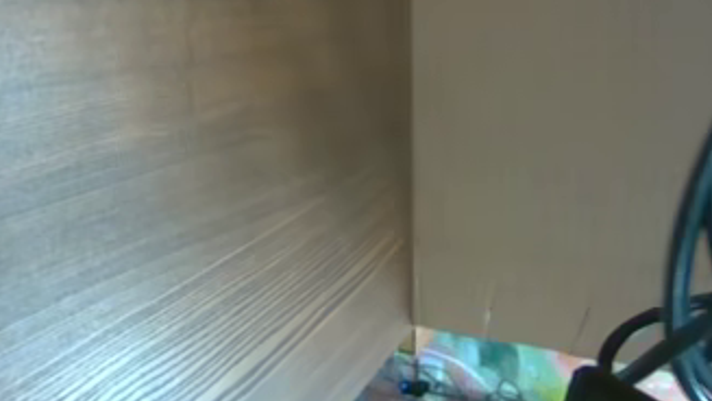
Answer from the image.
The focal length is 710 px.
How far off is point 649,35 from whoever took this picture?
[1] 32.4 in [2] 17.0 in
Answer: [1] 32.4 in
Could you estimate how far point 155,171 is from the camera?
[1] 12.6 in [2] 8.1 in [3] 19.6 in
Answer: [3] 19.6 in
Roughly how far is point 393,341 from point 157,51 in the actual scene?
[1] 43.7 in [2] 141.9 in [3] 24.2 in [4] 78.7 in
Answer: [3] 24.2 in
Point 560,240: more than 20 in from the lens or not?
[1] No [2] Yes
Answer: [2] Yes
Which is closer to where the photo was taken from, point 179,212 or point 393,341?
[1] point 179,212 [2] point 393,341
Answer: [1] point 179,212
